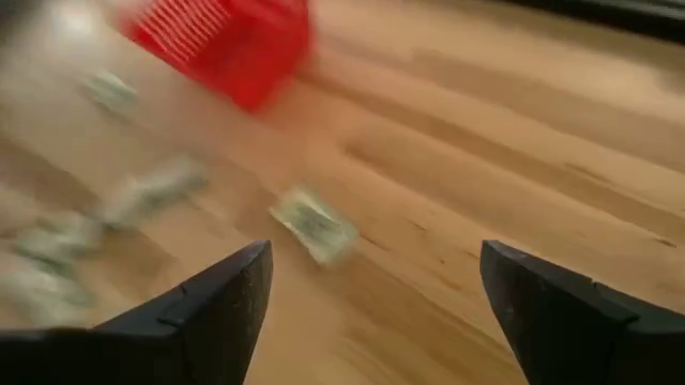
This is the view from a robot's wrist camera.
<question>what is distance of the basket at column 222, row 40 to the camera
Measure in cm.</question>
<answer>33.6 centimeters</answer>
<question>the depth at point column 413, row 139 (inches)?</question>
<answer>10.1 inches</answer>
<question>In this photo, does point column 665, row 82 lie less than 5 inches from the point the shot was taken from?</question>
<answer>no</answer>
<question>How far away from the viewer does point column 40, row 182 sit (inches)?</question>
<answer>12.6 inches</answer>
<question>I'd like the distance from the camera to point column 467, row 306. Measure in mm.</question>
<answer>207 millimeters</answer>
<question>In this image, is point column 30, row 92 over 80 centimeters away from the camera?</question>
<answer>no</answer>
